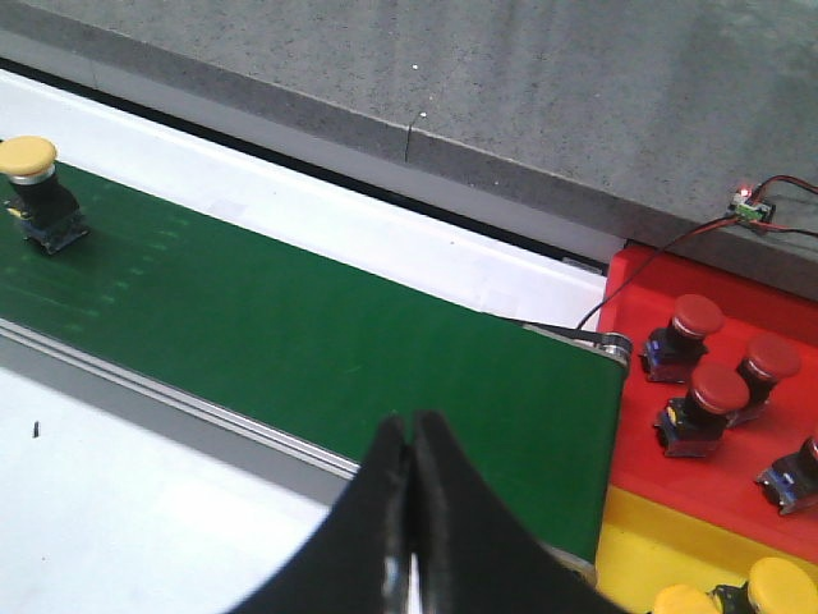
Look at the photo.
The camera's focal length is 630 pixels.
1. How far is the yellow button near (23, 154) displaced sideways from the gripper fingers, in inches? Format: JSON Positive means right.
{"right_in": -9.9}
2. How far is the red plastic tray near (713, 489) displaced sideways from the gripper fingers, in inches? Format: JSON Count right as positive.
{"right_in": 8.7}
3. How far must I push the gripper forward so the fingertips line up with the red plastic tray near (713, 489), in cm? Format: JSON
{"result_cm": 28.8}
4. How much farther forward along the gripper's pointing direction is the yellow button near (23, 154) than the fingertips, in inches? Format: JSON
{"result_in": 12.4}
